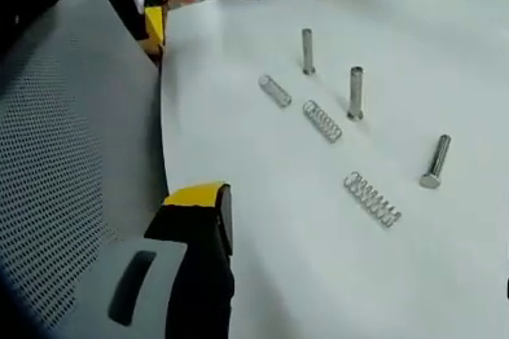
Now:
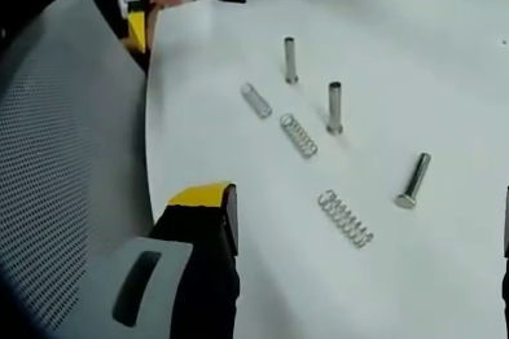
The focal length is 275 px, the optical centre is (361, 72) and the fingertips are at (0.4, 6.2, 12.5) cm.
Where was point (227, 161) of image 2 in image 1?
[246, 150]
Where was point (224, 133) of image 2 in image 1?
[244, 123]
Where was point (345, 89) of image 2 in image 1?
[362, 78]
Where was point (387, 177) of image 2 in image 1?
[410, 158]
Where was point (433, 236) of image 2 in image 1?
[457, 216]
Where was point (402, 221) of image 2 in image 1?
[427, 200]
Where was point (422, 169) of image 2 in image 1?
[443, 150]
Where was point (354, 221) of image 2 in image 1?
[381, 201]
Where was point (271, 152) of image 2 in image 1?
[293, 138]
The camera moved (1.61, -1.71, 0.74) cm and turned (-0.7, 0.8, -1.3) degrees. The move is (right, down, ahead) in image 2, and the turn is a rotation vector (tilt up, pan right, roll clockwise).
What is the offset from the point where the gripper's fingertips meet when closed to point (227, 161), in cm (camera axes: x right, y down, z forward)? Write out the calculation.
Same point in image 1: (246, 150)
Lens distortion: too large to triangulate
Depth by eye ≈ 23.0 cm
Right of the camera ≈ -12.8 cm
Down from the camera ≈ 8.5 cm
From the fingertips = (right, down, depth) - fingertips = (-12.8, 8.5, 23.0) - (0.4, 6.2, 12.5) = (-13.2, 2.3, 10.5) cm
Between the fingers? no
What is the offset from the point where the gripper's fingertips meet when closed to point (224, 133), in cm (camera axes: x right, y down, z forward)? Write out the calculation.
Same point in image 1: (244, 123)
Lens distortion: too large to triangulate
Depth by eye ≈ 25.7 cm
Right of the camera ≈ -14.3 cm
Down from the camera ≈ 6.5 cm
From the fingertips = (right, down, depth) - fingertips = (-14.3, 6.5, 25.7) - (0.4, 6.2, 12.5) = (-14.7, 0.3, 13.2) cm
Between the fingers? no
